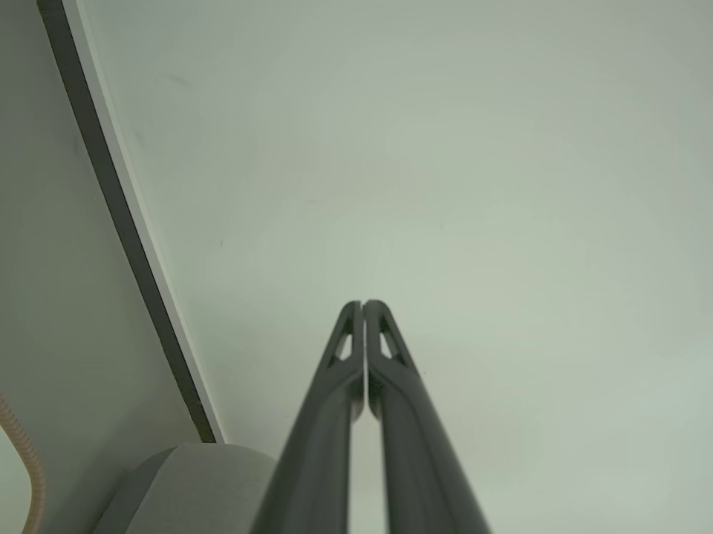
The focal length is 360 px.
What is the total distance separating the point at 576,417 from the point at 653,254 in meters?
0.43

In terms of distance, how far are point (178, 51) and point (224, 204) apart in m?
0.24

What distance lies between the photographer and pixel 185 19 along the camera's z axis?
527 mm

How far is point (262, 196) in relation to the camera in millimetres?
641

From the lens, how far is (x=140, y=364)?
72.5 centimetres

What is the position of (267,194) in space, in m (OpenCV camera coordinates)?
(-0.155, -0.127, 0.639)

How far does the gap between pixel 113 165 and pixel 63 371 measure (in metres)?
0.35

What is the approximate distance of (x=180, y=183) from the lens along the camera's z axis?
0.64 m

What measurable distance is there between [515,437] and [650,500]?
20.80 inches

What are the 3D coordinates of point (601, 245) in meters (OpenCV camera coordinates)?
(0.447, -0.039, 0.650)

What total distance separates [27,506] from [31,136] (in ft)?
1.60

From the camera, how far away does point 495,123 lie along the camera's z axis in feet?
1.87

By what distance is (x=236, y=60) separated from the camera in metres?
0.55

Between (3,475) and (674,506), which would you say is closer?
(3,475)

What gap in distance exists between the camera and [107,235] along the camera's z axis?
0.66m

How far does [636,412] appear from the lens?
0.82m

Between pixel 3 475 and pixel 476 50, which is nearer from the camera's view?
pixel 3 475

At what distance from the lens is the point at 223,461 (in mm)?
648

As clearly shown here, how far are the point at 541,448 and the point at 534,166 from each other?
2.347 ft

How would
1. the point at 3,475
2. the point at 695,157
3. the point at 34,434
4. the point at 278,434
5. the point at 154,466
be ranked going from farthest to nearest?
the point at 278,434 → the point at 154,466 → the point at 695,157 → the point at 34,434 → the point at 3,475

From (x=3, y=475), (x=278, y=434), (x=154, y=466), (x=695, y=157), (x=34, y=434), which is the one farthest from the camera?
(x=278, y=434)

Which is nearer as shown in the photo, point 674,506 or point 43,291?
point 43,291

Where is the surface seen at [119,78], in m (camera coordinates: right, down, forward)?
(-0.374, -0.298, 0.566)
